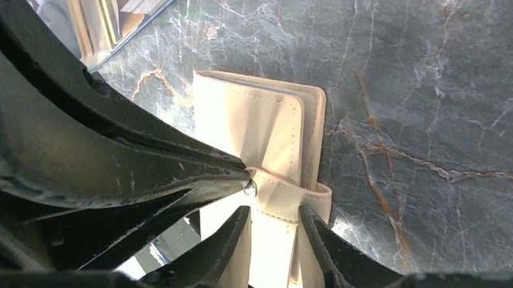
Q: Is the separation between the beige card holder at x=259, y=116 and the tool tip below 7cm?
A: yes
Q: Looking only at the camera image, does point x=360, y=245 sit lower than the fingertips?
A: yes
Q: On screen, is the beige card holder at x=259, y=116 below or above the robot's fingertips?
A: above
